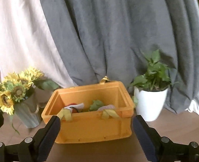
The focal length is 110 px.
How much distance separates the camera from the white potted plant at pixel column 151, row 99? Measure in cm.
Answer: Approx. 36.7 centimetres.
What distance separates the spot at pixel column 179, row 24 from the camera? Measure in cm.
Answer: Approx. 30.0 centimetres.
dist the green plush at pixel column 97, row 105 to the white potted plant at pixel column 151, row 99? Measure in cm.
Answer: Approx. 21.1 centimetres.
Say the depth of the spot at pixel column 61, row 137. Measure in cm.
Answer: Approx. 35.6 centimetres.
